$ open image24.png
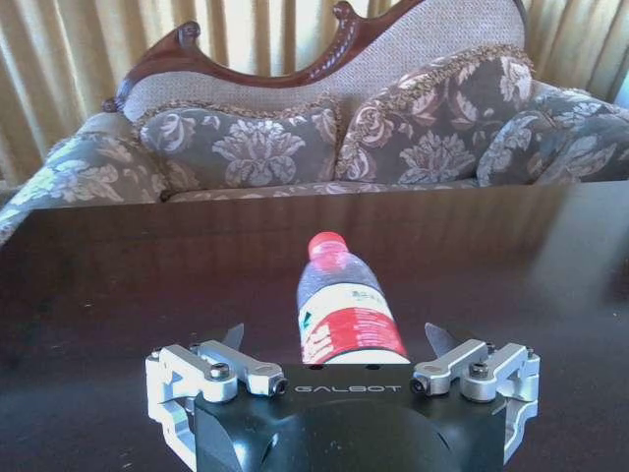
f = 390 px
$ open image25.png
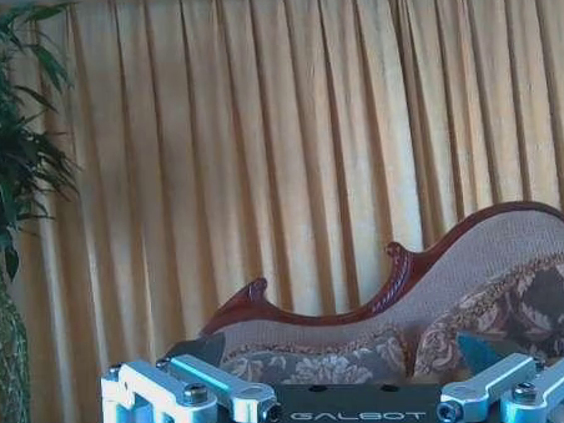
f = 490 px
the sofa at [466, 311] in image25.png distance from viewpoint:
169.4 cm
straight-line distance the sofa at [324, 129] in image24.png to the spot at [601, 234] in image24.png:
108.7 cm
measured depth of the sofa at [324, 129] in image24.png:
140.4 cm
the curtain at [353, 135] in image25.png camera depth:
251.8 cm
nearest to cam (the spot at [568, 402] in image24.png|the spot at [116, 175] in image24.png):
the spot at [568, 402] in image24.png
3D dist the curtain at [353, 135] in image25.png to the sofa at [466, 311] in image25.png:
114.7 cm
